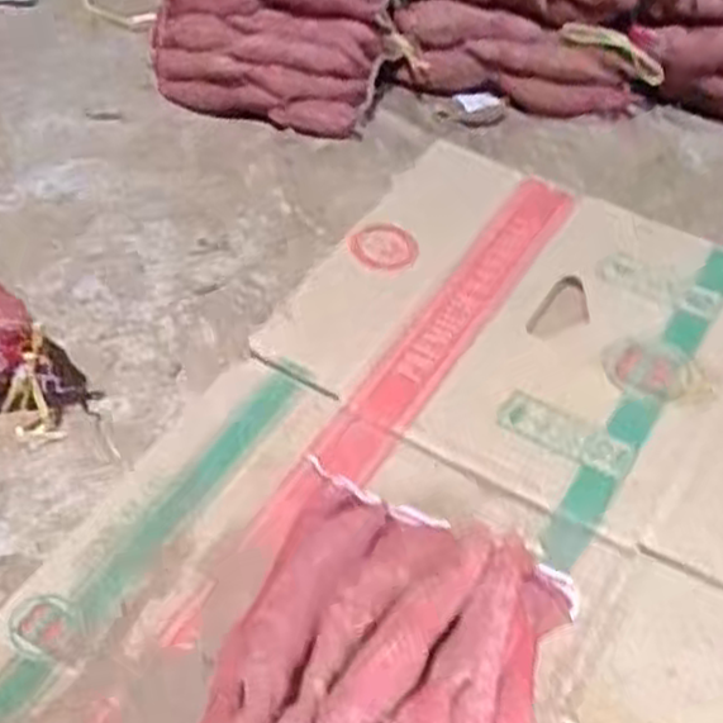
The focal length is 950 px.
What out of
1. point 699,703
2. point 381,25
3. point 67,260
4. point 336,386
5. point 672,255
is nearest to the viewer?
point 699,703

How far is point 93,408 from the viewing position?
1051 mm

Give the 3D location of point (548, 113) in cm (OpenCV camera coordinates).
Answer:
(26.8, -35.2, 149.5)

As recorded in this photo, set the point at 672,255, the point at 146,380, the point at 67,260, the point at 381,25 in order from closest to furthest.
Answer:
the point at 672,255 → the point at 146,380 → the point at 67,260 → the point at 381,25

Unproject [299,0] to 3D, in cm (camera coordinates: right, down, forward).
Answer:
(-9.2, -49.2, 141.8)

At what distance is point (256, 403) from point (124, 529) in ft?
0.418

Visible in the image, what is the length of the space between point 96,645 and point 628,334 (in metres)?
0.429

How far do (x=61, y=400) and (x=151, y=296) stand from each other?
228 mm

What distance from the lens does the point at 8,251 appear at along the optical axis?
1272 millimetres

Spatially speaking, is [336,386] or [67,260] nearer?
[336,386]

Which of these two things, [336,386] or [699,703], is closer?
[699,703]

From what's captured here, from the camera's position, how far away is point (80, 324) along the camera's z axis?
1.140m

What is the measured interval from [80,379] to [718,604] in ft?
2.412

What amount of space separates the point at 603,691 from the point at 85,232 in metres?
0.946

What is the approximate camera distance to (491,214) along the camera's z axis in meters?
0.838

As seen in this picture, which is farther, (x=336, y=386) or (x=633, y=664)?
(x=336, y=386)

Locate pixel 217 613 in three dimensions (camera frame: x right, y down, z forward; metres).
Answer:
(-0.081, 0.141, 0.512)

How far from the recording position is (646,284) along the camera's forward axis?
741 mm

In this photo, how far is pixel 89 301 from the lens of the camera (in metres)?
1.161

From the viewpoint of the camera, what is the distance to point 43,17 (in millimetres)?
1610

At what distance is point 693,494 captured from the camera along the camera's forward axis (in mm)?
601

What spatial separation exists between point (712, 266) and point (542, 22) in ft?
2.661

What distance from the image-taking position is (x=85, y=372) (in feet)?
3.530
